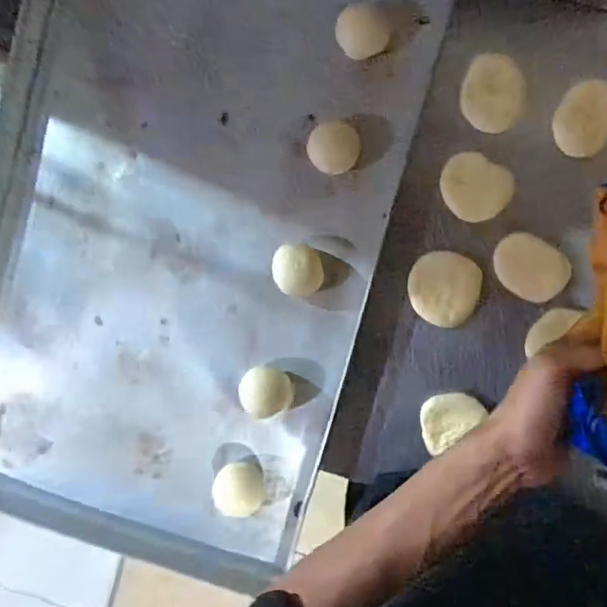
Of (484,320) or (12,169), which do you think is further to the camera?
(12,169)

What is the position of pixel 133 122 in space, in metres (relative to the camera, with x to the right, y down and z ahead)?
(-0.187, -0.203, 0.573)

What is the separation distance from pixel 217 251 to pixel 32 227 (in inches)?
8.82

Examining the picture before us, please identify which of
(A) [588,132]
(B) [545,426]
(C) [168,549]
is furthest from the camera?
(C) [168,549]

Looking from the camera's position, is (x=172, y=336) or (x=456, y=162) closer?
(x=456, y=162)

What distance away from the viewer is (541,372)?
1.057 feet

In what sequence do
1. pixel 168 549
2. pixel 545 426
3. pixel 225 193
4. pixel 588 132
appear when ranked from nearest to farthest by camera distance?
pixel 545 426
pixel 588 132
pixel 225 193
pixel 168 549

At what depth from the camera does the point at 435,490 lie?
34.4cm

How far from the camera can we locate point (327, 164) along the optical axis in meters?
0.530

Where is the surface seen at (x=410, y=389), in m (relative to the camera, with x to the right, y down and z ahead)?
(0.122, 0.096, 0.559)

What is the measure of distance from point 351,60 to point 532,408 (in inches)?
15.51

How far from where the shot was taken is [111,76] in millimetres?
568

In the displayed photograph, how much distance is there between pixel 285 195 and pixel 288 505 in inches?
13.82

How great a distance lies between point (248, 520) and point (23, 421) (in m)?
0.291

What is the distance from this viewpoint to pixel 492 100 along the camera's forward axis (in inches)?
19.01

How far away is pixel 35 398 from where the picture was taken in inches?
25.45

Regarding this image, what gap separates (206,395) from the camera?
1.967ft

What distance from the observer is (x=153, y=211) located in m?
0.583

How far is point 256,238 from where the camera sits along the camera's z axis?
1.846 feet

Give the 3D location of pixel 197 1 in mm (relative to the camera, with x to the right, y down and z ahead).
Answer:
(-115, -330, 542)

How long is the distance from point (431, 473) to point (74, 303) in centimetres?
45.4

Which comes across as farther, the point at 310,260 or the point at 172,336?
the point at 172,336

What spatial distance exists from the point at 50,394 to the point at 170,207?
0.268 metres
